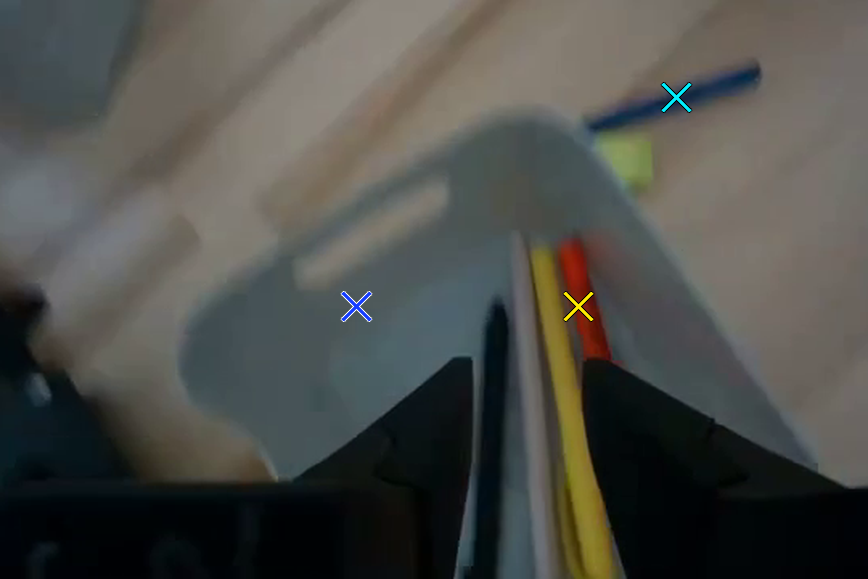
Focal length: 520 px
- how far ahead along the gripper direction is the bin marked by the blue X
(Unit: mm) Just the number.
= 97
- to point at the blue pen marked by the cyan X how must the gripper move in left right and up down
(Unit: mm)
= 70 right / 59 up
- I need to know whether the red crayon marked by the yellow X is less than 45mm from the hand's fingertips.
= No
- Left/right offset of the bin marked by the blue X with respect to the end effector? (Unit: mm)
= 63 left
